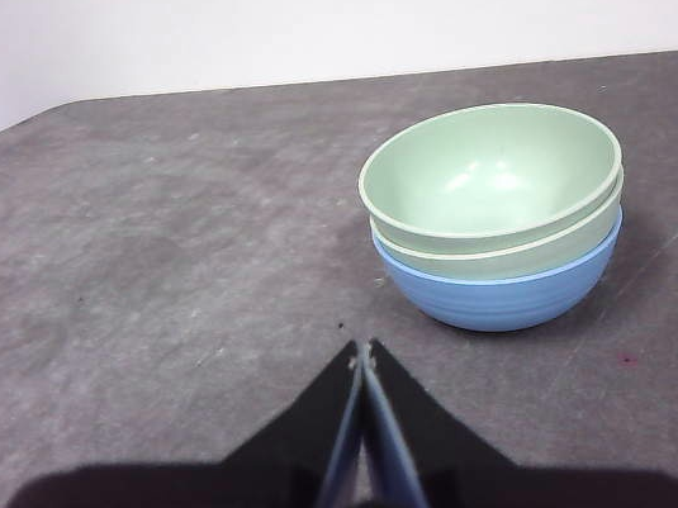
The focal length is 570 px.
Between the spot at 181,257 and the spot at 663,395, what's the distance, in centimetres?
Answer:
Around 34.3 centimetres.
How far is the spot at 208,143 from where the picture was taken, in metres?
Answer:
Around 0.680 metres.
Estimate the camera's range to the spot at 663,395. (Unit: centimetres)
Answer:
Around 25.6 centimetres.
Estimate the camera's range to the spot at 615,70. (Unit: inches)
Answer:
Around 23.9 inches.
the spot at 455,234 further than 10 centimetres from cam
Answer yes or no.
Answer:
Yes.
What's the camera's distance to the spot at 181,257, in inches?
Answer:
Around 18.0 inches.
